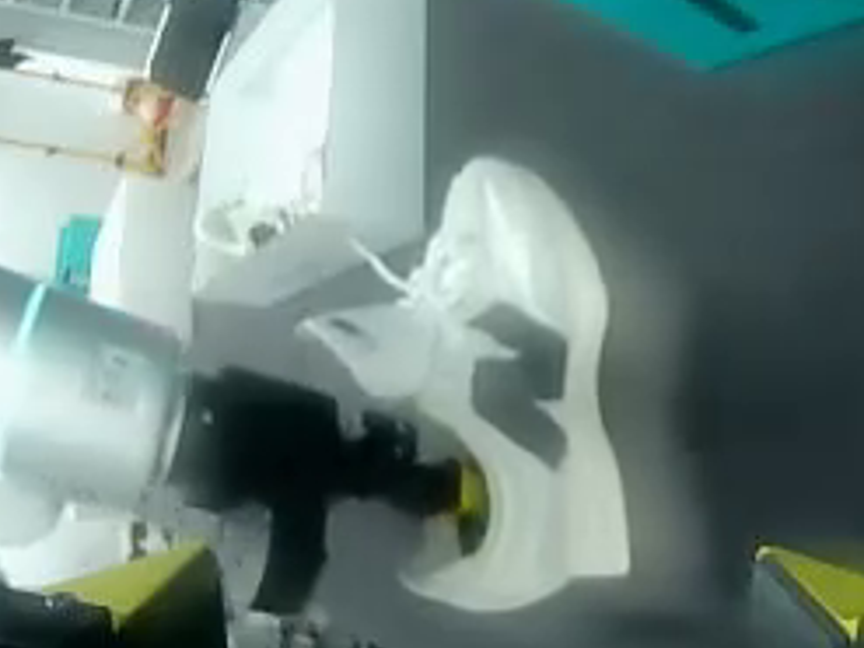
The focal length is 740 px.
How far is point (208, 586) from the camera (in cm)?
10.4
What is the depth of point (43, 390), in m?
0.276
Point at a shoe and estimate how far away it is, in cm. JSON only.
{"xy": [491, 338], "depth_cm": 42.8}
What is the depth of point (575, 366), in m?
0.426
